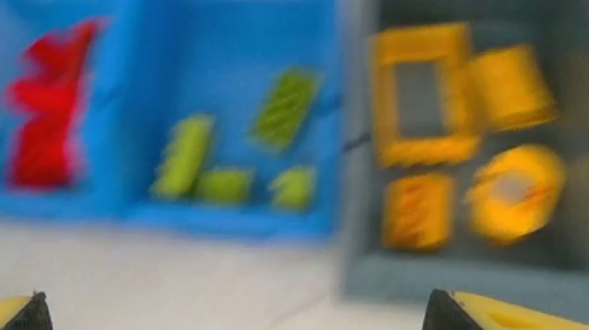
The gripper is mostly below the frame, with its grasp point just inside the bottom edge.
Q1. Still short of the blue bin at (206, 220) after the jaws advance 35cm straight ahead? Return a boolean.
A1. False

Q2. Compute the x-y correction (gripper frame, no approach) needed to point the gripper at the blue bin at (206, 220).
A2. Left 1.7cm and down 15.4cm

